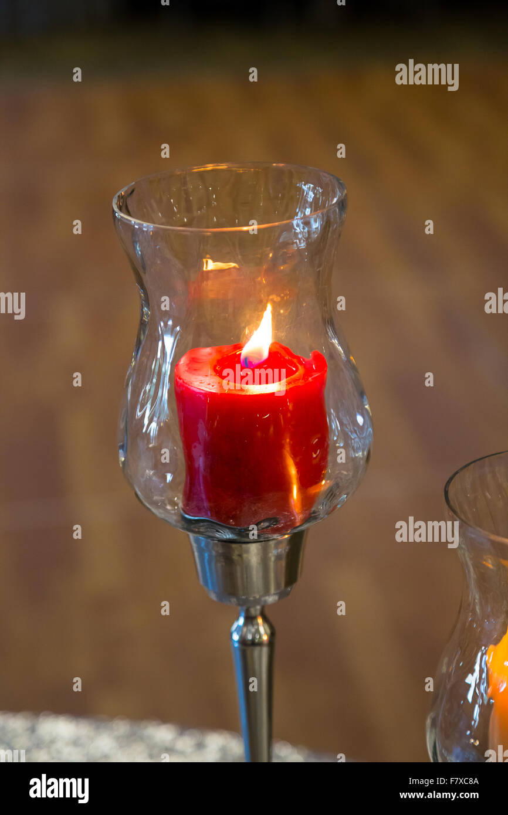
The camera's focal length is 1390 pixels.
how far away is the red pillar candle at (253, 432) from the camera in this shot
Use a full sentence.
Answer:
The depth of the red pillar candle at (253, 432) is 0.440 m.
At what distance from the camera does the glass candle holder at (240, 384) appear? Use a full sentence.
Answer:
The depth of the glass candle holder at (240, 384) is 0.443 m.
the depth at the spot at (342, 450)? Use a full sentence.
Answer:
In this image, the depth of the spot at (342, 450) is roughly 0.468 m.
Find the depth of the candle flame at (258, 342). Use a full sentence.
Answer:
From the lens, the candle flame at (258, 342) is about 0.445 m away.
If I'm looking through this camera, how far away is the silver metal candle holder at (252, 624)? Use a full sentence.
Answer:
From where the picture was taken, the silver metal candle holder at (252, 624) is about 0.488 m away.
